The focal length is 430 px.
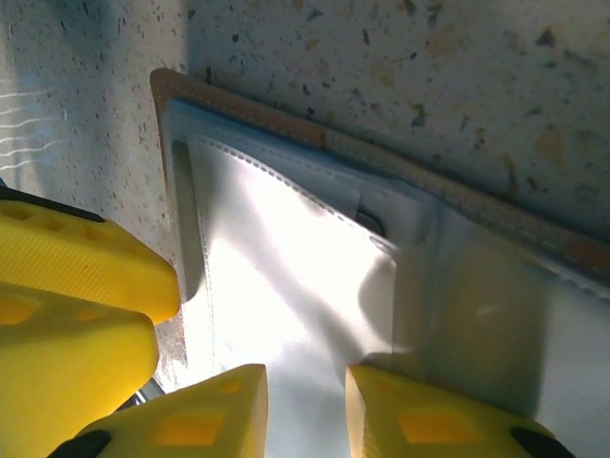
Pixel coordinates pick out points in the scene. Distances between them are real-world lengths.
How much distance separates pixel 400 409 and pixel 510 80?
0.052 meters

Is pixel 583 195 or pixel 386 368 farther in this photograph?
pixel 386 368

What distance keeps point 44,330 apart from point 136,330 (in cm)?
1.9

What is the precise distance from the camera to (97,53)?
0.147m

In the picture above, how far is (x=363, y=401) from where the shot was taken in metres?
0.074

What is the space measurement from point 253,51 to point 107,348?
0.069 meters

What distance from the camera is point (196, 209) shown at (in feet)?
0.382

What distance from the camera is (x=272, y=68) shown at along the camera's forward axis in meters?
0.087

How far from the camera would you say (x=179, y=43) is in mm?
108

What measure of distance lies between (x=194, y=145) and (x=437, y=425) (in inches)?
3.11

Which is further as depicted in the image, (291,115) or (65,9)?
(65,9)

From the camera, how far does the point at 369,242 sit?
74 millimetres

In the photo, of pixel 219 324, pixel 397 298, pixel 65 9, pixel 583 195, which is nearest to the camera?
pixel 583 195

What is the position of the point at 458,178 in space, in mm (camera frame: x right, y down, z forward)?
(24, -8, 66)

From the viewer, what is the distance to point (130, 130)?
14.9cm

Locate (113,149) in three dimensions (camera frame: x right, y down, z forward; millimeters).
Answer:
(-75, -31, 166)

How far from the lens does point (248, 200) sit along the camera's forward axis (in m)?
0.095

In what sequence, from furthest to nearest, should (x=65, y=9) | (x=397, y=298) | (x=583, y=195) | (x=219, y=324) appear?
(x=65, y=9) → (x=219, y=324) → (x=397, y=298) → (x=583, y=195)

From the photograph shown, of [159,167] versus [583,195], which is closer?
[583,195]

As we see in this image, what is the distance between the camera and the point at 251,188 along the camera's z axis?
93mm

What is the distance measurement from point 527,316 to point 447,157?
2.6cm

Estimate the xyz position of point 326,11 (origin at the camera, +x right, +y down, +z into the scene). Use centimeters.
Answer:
(0.4, -3.7, 7.3)
